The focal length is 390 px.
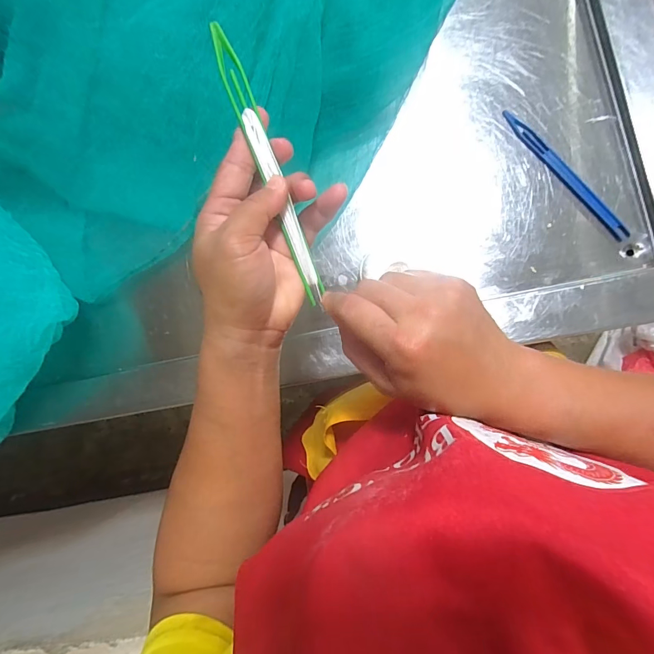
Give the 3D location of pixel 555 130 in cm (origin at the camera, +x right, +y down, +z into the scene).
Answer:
(24.7, -21.3, 42.3)

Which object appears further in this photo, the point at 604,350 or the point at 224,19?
the point at 604,350

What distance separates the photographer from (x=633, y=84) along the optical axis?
403 millimetres

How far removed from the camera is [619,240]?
1.329ft

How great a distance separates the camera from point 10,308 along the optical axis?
40.4cm

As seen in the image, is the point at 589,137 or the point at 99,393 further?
the point at 99,393

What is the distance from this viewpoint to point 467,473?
0.531 feet

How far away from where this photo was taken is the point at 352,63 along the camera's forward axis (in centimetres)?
39.4

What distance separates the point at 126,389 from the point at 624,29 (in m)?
0.667

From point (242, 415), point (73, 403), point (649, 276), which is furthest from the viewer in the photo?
point (73, 403)

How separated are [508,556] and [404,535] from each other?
0.037 meters

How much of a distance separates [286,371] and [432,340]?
24.1 centimetres

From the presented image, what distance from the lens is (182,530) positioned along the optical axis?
276 mm

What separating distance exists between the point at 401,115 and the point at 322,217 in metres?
0.273

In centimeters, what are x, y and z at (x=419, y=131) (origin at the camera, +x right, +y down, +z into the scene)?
(10.6, -22.4, 44.8)

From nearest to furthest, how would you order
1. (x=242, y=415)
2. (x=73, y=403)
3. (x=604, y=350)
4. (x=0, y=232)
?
(x=242, y=415) < (x=0, y=232) < (x=73, y=403) < (x=604, y=350)

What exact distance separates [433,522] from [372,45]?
430 millimetres

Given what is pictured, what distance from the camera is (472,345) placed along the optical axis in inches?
8.68

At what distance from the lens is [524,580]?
5.49 inches

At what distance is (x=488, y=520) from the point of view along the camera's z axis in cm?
14.0

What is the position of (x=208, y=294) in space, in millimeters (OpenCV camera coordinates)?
(-72, -20, 238)

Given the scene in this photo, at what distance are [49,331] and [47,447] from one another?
116.4 centimetres

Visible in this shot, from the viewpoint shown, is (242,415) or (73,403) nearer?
(242,415)
